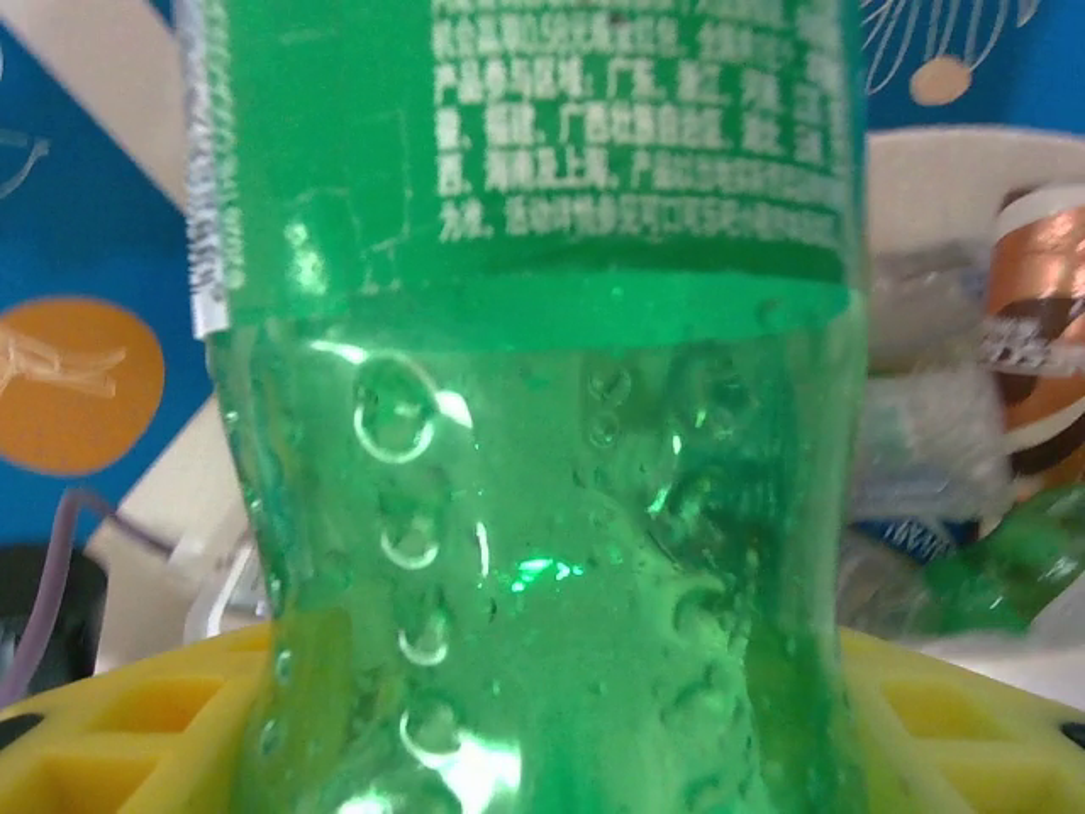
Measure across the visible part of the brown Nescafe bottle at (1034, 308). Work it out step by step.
Real size ~ 12.5 cm
Edge pixels: (1034, 190), (1034, 492)
Apparent size = 492 - 190 = 302 px
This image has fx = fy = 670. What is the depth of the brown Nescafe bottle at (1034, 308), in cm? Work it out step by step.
Depth = focal length * real size / apparent size = 670 * 12.5 / 302 = 27.7 cm
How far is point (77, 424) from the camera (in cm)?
60.2
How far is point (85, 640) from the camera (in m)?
0.263
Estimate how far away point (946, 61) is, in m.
0.447
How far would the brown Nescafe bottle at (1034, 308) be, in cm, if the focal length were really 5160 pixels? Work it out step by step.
Depth = focal length * real size / apparent size = 5160 * 12.5 / 302 = 213.6 cm
